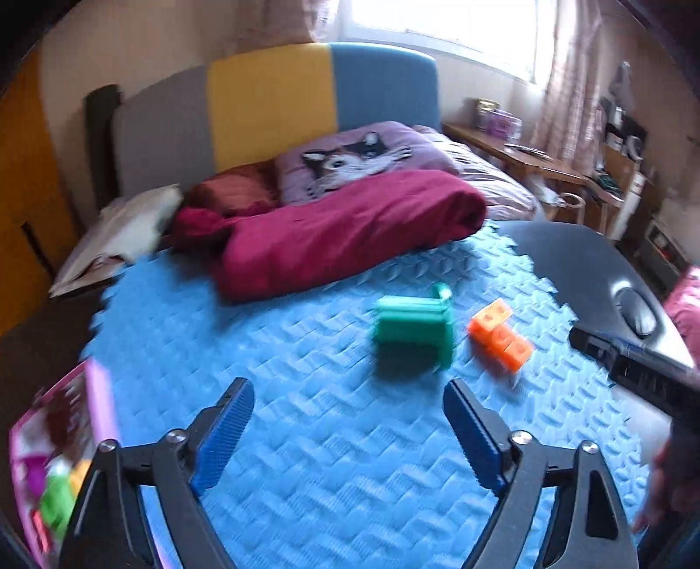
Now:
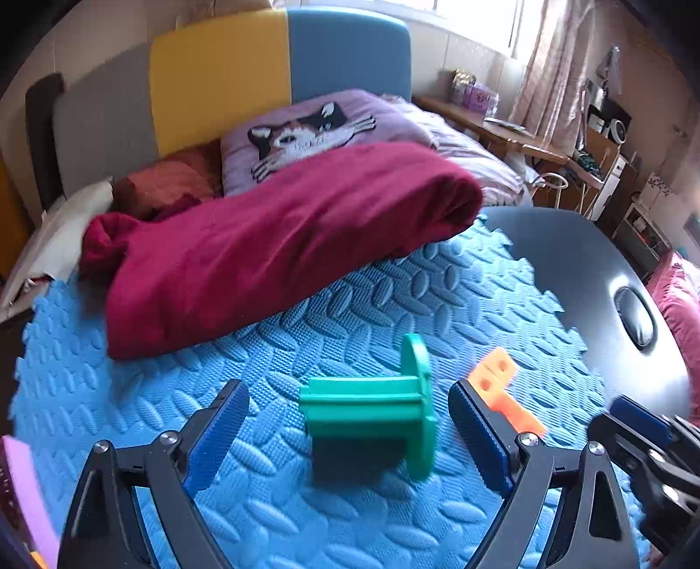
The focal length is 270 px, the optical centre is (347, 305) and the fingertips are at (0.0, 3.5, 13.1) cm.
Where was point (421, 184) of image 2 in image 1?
[444, 197]
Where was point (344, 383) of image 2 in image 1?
[400, 300]
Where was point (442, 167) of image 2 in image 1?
[460, 186]
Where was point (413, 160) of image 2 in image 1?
[440, 182]
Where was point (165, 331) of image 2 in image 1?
[271, 282]
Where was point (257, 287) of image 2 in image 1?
[339, 257]
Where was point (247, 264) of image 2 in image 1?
[332, 242]
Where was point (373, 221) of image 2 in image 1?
[414, 220]
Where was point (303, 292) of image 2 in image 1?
[368, 263]
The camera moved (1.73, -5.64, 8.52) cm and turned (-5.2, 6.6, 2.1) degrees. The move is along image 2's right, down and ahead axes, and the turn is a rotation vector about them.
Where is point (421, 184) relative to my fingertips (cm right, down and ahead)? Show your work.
In image 1: (444, 197)
Lens distortion: too large to triangulate
Depth by eye ~ 16.5 cm
Right of the camera ~ 5.1 cm
Down from the camera ~ -8.2 cm
Offset = (right, down, depth) - fingertips = (5.1, -8.2, 16.5) - (0.0, 3.5, 13.1) = (5.1, -11.7, 3.4) cm
Would the fingertips close on that exact spot? no
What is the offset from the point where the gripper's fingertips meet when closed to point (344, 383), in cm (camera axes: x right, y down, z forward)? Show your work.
In image 1: (400, 300)
Lens distortion: small
Without the rotation = (400, 300) rotated by (5.2, -6.6, -2.1) degrees = (368, 274)
Disparity in y = 274 - 383 = -109 px
Pixels from centre = 274 - 305 = -31 px
Depth = (focal length * move down - pixels from centre * move ahead) / disparity = (270 * (-5.64) - (-31) * 8.52) / (-109) = (-1522.8 - (-264.12)) / (-109) = -1258.68 / (-109) = 11.5 cm
Right of the camera = (x - centre x) * depth / focal length = (344 - 347) * 11.5 / 270 = -0.1 cm
Down from the camera = (y - centre y) * depth / focal length = (383 - 305) * 11.5 / 270 = 3.3 cm
Offset = (right, down, depth) - fingertips = (-0.1, 3.3, 11.5) - (0.0, 3.5, 13.1) = (-0.1, -0.2, -1.6) cm
Would the fingertips close on that exact spot? yes
